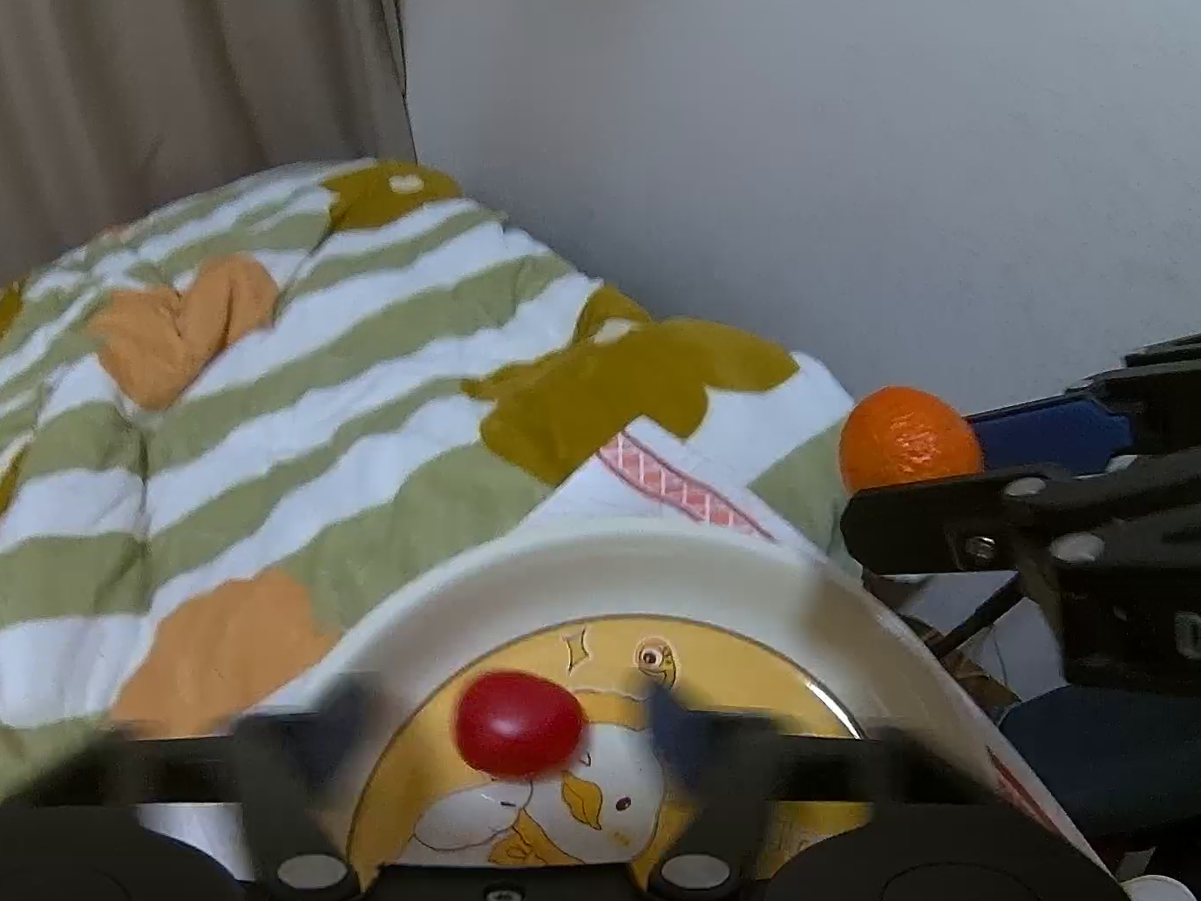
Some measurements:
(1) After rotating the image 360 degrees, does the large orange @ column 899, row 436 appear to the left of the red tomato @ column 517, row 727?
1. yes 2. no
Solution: 2
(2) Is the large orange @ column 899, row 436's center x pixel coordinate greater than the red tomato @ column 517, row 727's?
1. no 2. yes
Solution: 2
